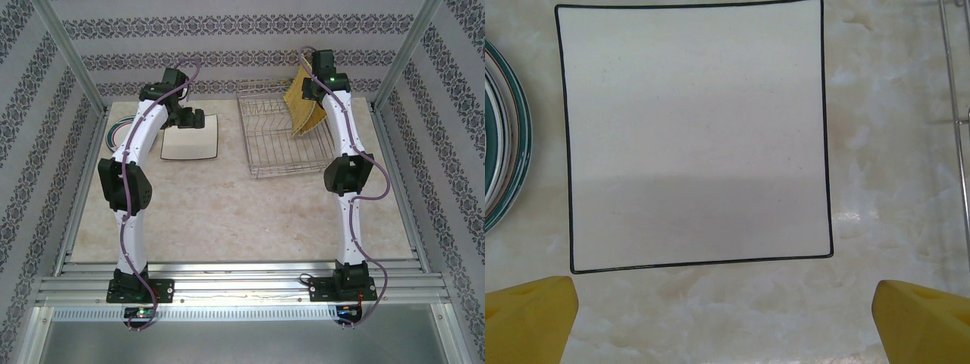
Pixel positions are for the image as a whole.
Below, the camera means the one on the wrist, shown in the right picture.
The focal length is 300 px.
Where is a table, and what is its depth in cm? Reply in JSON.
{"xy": [894, 189], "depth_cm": 27.2}
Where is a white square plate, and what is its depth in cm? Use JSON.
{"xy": [697, 136], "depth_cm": 26.2}
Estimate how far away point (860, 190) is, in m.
0.271
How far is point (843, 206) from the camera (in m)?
0.270
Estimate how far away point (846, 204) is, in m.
0.270
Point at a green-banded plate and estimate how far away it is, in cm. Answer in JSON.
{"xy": [498, 152], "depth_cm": 21.5}
